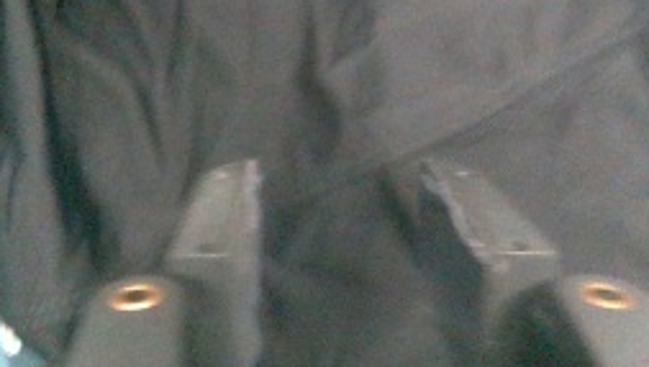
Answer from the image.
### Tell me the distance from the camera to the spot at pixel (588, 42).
18 cm

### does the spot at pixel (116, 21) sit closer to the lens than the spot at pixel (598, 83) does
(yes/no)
yes

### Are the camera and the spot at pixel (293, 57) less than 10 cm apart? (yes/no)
no

